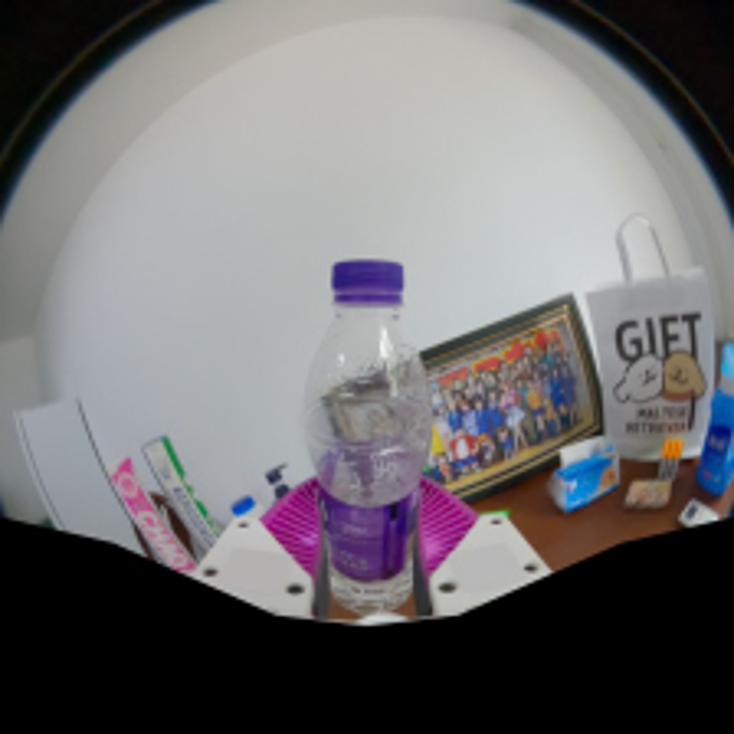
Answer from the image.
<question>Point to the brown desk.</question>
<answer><542, 532></answer>
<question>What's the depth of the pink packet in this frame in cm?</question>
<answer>33.1 cm</answer>
